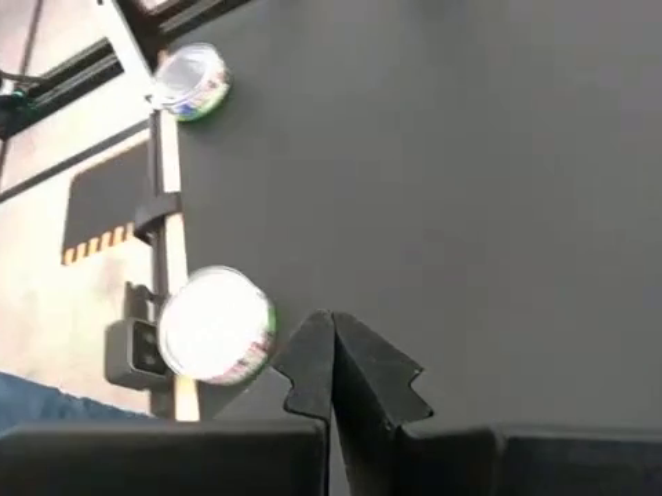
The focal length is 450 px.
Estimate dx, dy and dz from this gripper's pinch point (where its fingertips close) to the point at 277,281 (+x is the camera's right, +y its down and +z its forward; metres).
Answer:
(-0.045, 0.008, 0.245)

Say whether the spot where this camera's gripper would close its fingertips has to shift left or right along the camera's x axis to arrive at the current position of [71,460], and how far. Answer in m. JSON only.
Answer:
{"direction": "left", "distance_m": 0.021}

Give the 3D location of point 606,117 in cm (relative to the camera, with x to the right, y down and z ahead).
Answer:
(19.0, -9.1, 32.6)

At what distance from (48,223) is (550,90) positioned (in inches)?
84.02

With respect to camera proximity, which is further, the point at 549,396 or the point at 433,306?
the point at 433,306

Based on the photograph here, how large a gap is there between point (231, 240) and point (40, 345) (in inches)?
63.99

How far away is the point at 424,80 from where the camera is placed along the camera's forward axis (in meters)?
0.397

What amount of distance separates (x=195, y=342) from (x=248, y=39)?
1.222 feet

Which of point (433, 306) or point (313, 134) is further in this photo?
point (313, 134)

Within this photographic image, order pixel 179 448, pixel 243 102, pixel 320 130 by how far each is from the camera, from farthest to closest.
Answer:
1. pixel 243 102
2. pixel 320 130
3. pixel 179 448

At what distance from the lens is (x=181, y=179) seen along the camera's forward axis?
0.450m

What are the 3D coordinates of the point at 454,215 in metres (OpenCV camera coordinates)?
(0.088, -0.023, 0.330)

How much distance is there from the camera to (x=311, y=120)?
1.389 ft

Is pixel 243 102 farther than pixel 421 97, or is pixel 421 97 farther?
pixel 243 102

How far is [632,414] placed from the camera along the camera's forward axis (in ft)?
0.806

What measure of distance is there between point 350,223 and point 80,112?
8.016 feet

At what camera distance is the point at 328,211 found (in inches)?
14.55

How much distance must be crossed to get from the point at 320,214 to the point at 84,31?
2819 mm

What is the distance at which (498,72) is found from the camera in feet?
1.228

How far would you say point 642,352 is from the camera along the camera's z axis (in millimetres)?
257

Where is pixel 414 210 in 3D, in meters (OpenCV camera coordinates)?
(0.062, -0.029, 0.343)

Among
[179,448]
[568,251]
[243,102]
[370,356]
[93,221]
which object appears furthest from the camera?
[93,221]

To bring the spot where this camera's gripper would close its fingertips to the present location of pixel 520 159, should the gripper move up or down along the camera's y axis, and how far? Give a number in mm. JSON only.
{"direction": "up", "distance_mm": 83}

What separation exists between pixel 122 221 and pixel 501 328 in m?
1.747

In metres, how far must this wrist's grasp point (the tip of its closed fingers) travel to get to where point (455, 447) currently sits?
0.067

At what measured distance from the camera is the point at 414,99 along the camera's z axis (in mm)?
391

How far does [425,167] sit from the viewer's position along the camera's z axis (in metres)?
0.357
